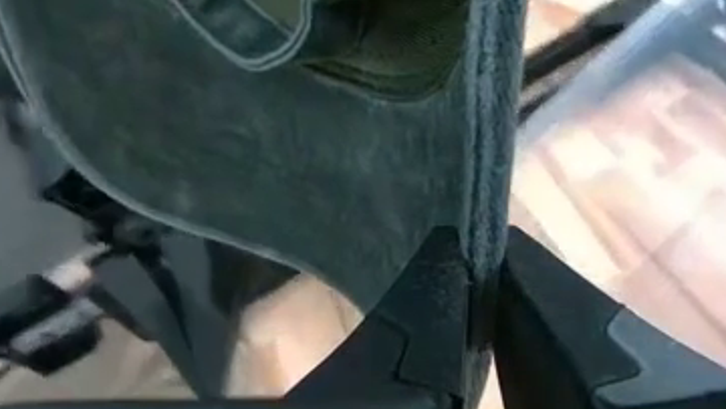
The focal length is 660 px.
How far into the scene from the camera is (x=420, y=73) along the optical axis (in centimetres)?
13.9

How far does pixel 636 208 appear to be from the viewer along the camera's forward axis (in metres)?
0.45

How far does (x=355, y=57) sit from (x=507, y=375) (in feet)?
0.29

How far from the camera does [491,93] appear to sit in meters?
0.09

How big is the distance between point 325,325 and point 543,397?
0.45 m

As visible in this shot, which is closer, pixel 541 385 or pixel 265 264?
pixel 541 385

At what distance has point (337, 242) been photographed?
16.8 centimetres

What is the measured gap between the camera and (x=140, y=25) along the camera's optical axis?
0.18m

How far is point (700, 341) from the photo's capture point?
376 mm

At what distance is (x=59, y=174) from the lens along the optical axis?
30.1cm

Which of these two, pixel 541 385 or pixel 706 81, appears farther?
pixel 706 81

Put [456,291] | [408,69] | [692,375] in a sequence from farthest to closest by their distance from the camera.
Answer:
[408,69] → [456,291] → [692,375]

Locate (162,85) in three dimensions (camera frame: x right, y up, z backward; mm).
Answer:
(-53, 32, -179)

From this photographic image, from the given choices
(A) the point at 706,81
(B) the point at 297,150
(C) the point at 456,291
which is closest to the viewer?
(C) the point at 456,291

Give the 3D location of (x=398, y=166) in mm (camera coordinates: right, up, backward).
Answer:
(8, 9, -146)

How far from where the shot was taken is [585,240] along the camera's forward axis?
1.483 feet

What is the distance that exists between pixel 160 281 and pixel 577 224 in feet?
0.96

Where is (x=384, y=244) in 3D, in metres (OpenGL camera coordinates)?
(0.005, -0.009, -0.155)

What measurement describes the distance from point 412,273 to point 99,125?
0.407 feet

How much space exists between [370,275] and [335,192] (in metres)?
0.02

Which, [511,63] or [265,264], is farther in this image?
[265,264]

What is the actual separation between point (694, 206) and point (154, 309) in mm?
345

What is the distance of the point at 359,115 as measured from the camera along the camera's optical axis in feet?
0.50
